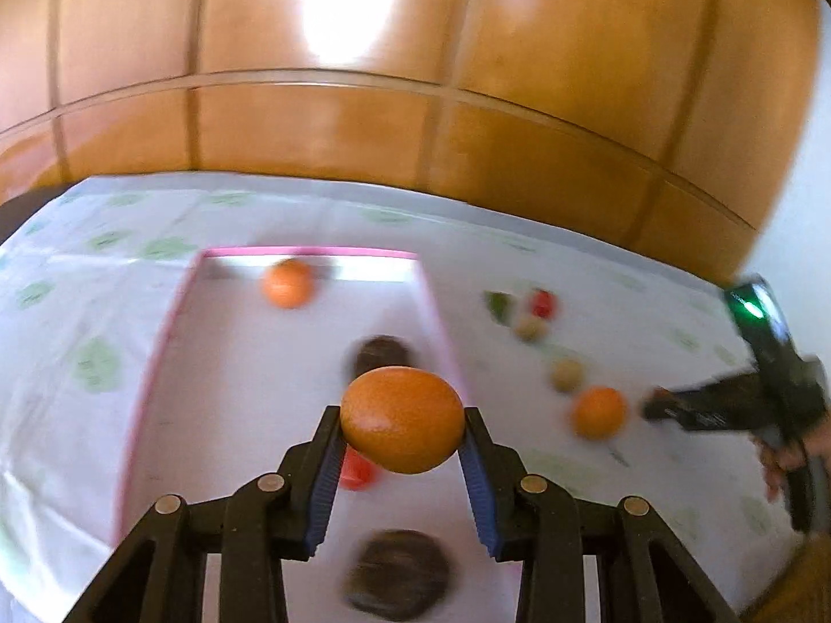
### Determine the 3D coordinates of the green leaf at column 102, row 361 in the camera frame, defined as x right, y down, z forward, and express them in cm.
(-23.3, 3.1, 20.2)

